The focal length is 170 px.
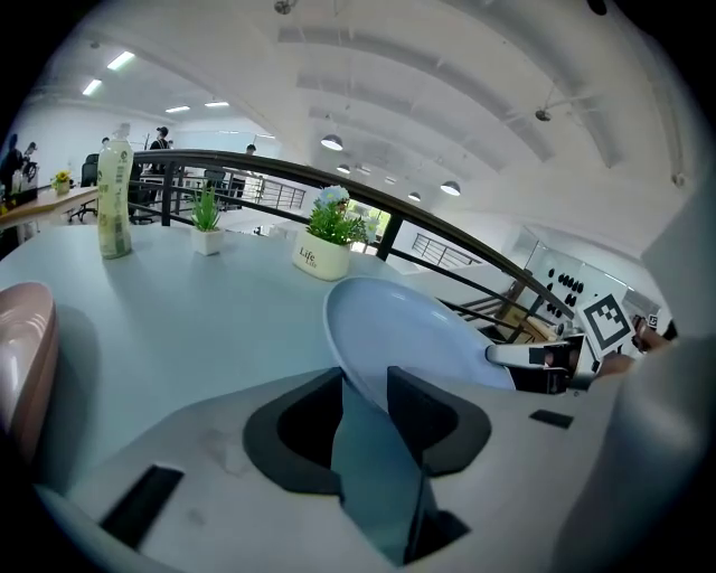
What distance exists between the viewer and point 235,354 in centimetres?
13.5

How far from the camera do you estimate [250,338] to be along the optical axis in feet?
0.520

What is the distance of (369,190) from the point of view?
0.678 m

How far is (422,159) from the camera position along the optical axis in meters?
4.433

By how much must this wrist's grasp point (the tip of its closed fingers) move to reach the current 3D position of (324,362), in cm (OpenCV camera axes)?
(-4.9, 2.9, 6.3)

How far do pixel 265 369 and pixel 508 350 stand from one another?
27.1 centimetres

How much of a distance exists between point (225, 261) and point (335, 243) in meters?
0.212

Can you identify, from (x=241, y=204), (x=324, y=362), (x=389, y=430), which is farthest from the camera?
(x=241, y=204)

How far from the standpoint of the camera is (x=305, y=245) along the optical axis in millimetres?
328

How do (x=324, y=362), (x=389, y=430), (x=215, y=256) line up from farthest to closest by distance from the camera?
1. (x=215, y=256)
2. (x=324, y=362)
3. (x=389, y=430)

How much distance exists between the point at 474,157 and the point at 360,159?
12.100 feet

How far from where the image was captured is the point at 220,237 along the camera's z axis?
0.873 feet

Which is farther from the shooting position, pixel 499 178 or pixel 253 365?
pixel 499 178

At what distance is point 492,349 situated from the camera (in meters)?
0.180

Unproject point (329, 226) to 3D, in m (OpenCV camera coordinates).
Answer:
(-0.063, -0.116, 0.313)

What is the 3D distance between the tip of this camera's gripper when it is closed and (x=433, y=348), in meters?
0.105

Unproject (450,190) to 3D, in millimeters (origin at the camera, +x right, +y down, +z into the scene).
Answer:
(2142, -2340, 3541)

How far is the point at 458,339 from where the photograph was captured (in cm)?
19.5

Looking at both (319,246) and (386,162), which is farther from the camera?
(386,162)

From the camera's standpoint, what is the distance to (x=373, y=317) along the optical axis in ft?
0.595

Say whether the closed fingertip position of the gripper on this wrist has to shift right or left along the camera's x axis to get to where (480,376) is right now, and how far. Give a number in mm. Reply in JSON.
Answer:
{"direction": "right", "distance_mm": 147}

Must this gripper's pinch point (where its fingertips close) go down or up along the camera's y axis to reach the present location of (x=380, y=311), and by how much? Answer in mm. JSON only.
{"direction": "up", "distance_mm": 24}

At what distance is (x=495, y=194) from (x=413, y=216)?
15.596 feet

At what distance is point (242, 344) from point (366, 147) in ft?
21.205

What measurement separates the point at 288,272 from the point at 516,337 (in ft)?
5.739

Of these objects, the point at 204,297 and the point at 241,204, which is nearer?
the point at 204,297

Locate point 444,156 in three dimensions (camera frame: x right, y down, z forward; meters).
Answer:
(2.330, -3.704, 3.819)
